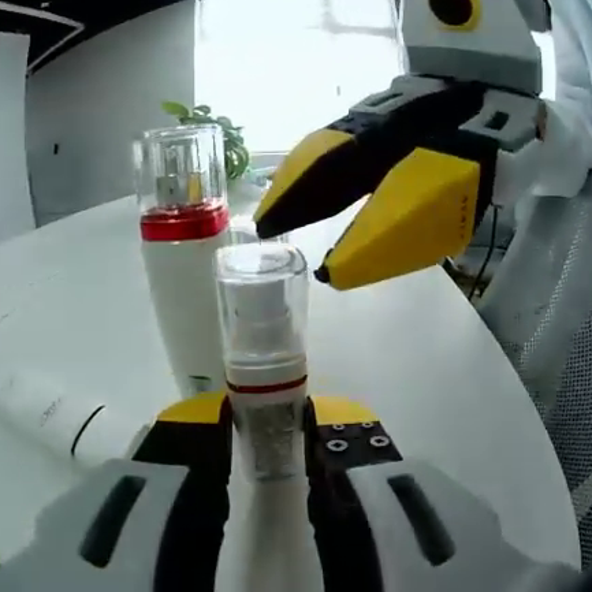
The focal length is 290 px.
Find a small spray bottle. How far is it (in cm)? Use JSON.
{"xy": [263, 354], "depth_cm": 8.4}
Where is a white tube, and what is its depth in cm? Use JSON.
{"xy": [49, 413], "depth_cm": 12.2}
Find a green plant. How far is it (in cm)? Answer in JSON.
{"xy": [237, 155], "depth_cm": 91.6}
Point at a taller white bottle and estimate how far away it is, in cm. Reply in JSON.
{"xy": [182, 265], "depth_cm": 12.0}
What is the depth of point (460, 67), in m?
0.091
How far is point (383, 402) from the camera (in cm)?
16.7
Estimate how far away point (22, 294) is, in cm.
32.2
